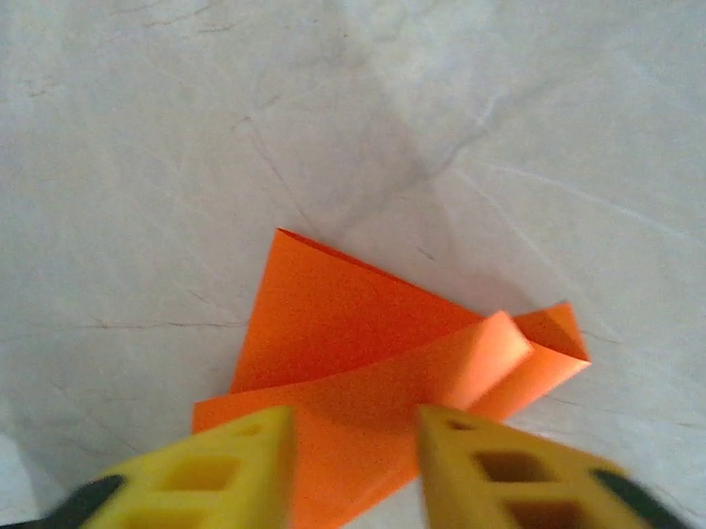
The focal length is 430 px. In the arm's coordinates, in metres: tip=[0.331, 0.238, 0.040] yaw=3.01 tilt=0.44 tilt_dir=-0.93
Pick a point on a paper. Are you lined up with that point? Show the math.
Paper: pixel (349, 344)
Where the gripper would land: (376, 395)
Error right in the image ≈ -0.010 m
Error up in the image ≈ 0.011 m
Image right, in the arm's axes = (cos(yaw), sin(yaw)) = (cos(3.01), sin(3.01)) = (-0.991, 0.131)
Image up, in the arm's axes = (-sin(yaw), cos(yaw)) = (-0.131, -0.991)
Move = error right × image right + error up × image up = -0.010 × (-0.991, 0.131) + 0.011 × (-0.131, -0.991) = (0.008, -0.012) m
Goal = tip + move = (0.331, 0.238) + (0.008, -0.012) = (0.339, 0.226) m
Length of the move = √(0.008² + (-0.012)²) = 0.014 m
Lined up (within 0.02 m)? 0.014 < 0.02, so yes
